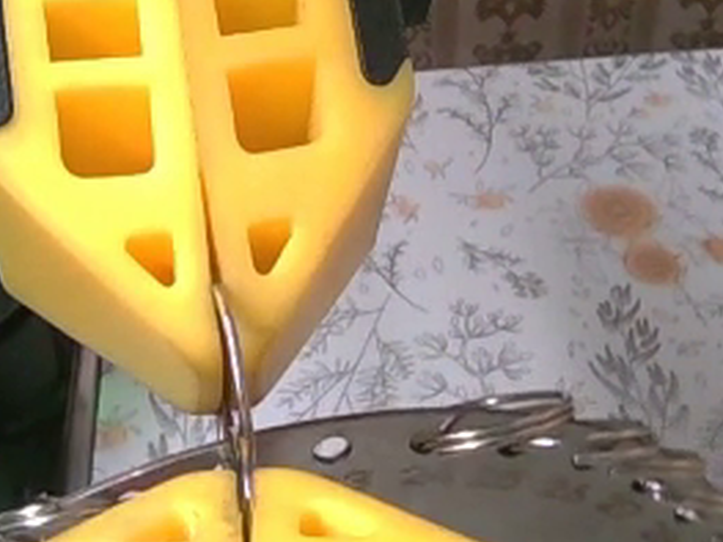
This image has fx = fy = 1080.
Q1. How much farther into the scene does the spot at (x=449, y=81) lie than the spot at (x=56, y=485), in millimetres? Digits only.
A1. 218

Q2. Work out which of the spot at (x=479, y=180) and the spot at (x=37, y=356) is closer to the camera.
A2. spot at (x=37, y=356)

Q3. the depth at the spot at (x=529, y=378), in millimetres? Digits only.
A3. 512

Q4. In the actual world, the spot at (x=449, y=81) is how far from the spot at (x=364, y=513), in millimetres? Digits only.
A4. 613

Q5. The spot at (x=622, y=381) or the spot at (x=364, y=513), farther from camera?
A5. spot at (x=622, y=381)

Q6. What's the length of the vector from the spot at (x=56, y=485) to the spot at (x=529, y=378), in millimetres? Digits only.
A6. 216

